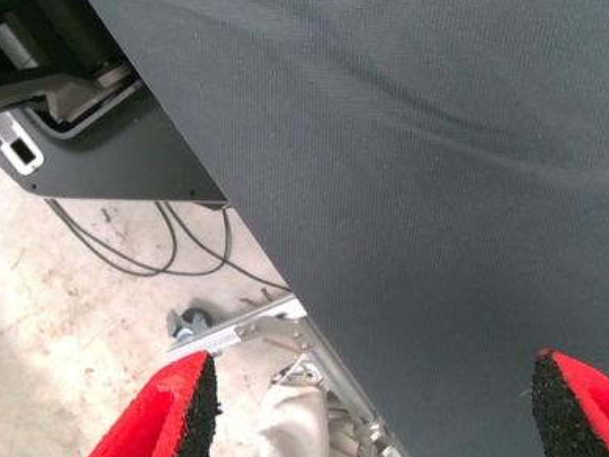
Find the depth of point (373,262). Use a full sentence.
In camera coordinates, point (373,262) has a depth of 215 millimetres.
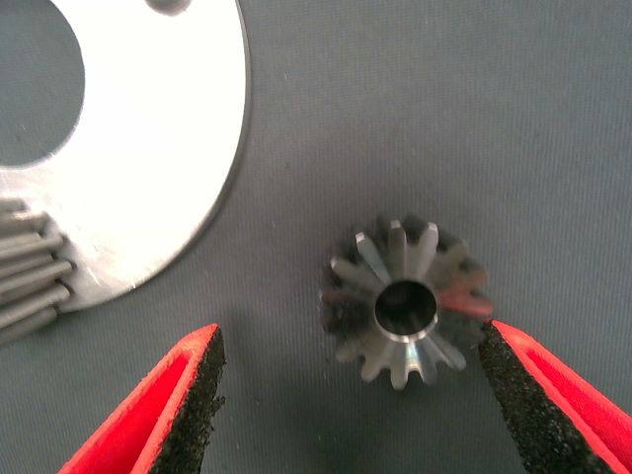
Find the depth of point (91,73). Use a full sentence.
In camera coordinates, point (91,73) has a depth of 107 millimetres.
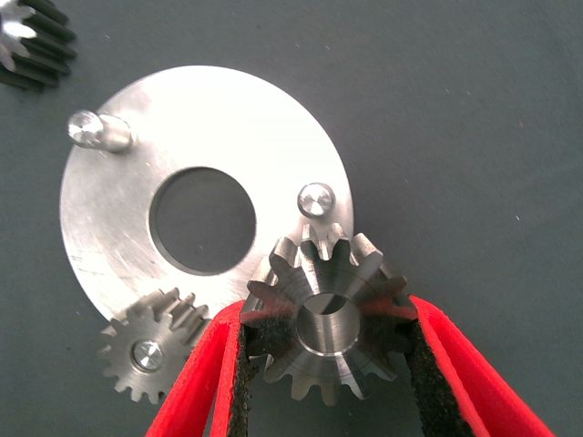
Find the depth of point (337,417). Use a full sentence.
In camera coordinates, point (337,417) has a depth of 177 millimetres.
